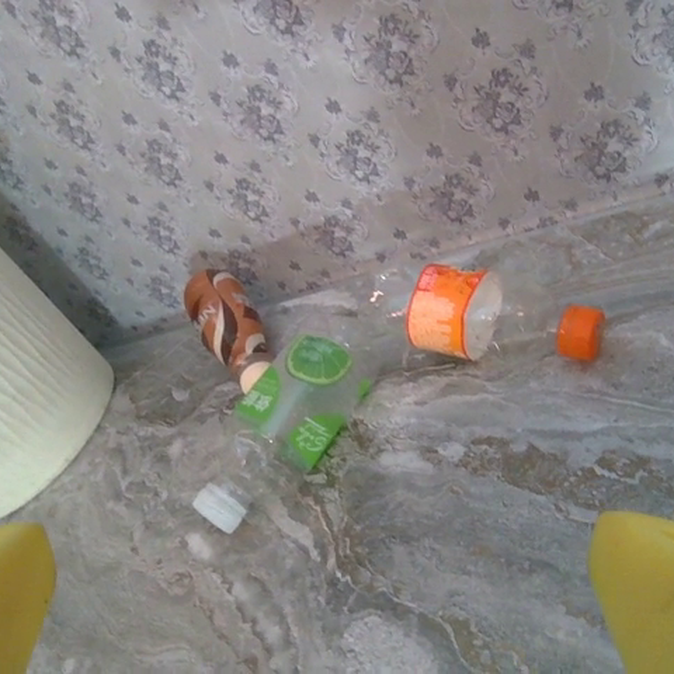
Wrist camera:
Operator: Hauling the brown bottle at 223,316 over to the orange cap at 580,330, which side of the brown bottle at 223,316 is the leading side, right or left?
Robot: Right.
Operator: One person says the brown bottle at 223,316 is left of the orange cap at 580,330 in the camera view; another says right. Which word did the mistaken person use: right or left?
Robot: Right.
